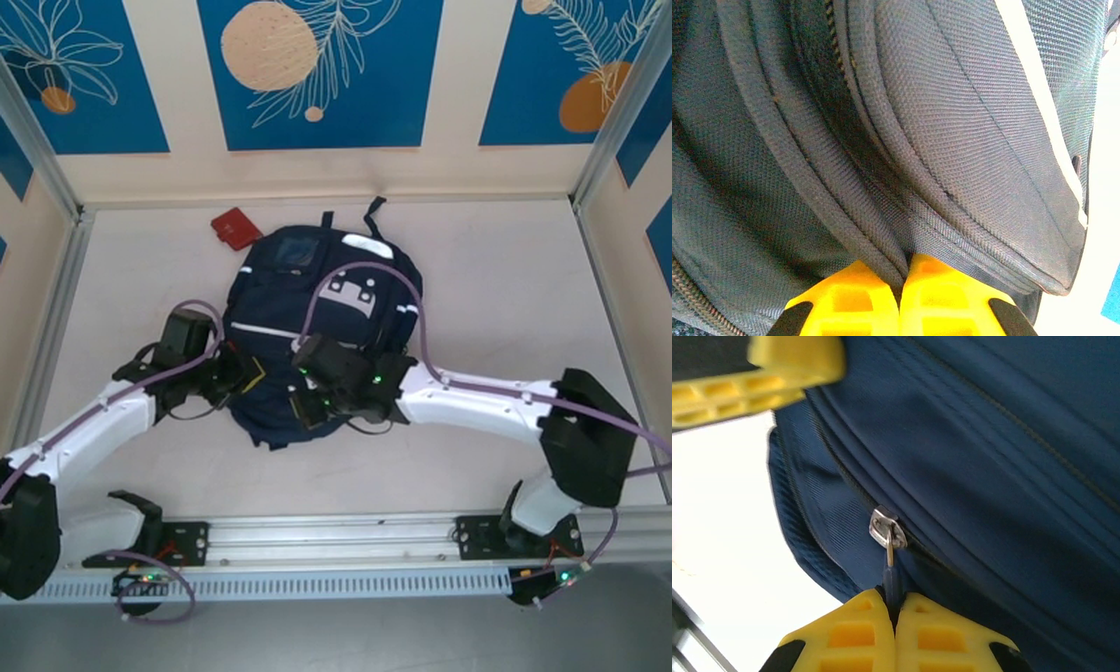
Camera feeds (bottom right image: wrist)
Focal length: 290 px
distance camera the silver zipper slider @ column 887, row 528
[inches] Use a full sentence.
Looking through the camera, the silver zipper slider @ column 887, row 528 is about 4.1 in away.
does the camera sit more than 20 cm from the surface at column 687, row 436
Yep
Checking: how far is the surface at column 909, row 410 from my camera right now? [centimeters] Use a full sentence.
The surface at column 909, row 410 appears at a camera distance of 10.1 cm.
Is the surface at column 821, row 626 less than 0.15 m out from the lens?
Yep
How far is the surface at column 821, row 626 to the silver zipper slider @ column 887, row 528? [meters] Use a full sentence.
Measured point to point, the surface at column 821, row 626 and the silver zipper slider @ column 887, row 528 are 0.043 m apart.
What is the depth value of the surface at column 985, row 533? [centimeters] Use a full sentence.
Looking through the camera, the surface at column 985, row 533 is about 9.4 cm away.
